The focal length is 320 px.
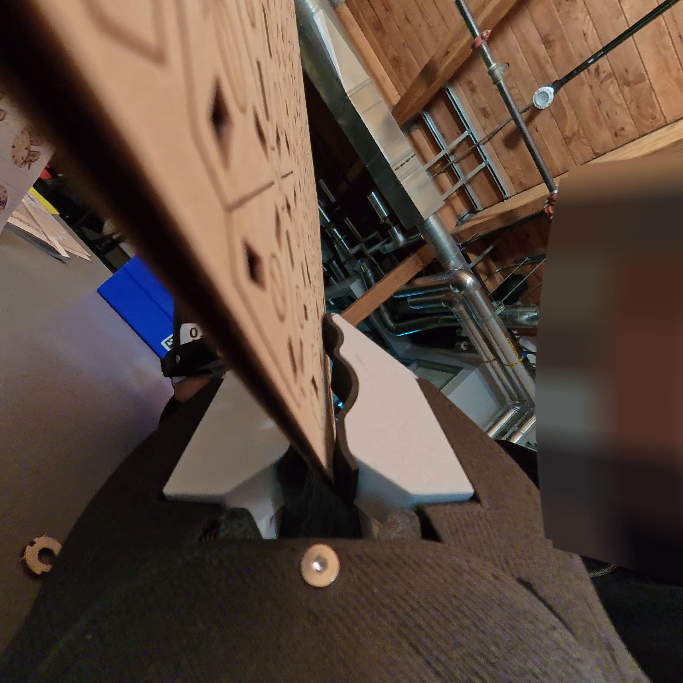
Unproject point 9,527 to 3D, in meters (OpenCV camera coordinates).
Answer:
(-0.133, 0.075, 0.120)

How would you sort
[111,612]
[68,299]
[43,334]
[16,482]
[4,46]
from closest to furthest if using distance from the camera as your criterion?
[4,46]
[111,612]
[16,482]
[43,334]
[68,299]

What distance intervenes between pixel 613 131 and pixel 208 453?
3116 mm

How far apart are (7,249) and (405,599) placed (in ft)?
1.44

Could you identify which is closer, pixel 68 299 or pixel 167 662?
pixel 167 662

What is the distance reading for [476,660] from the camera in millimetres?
41

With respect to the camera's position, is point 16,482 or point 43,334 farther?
point 43,334

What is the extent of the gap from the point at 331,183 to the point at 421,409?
5.02m

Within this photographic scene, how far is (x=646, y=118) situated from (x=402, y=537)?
3.04 metres

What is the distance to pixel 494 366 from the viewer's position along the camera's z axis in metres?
3.15

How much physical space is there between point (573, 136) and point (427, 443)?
3.18 m

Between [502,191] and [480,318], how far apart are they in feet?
3.85

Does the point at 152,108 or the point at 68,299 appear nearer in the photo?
the point at 152,108

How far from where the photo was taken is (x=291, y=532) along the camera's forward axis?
0.33m

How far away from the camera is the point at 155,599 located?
44 mm

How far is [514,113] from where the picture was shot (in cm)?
204.1

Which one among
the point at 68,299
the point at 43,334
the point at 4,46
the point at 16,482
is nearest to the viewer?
the point at 4,46

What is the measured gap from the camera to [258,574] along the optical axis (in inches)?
1.88

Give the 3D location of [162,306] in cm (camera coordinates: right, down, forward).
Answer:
(-27.0, -5.3, 47.0)

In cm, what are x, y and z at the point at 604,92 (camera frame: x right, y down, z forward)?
(162.9, -155.0, 212.0)

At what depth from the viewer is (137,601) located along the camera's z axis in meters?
0.04

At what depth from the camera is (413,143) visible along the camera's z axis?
3.32 m

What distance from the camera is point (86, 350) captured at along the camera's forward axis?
0.29m
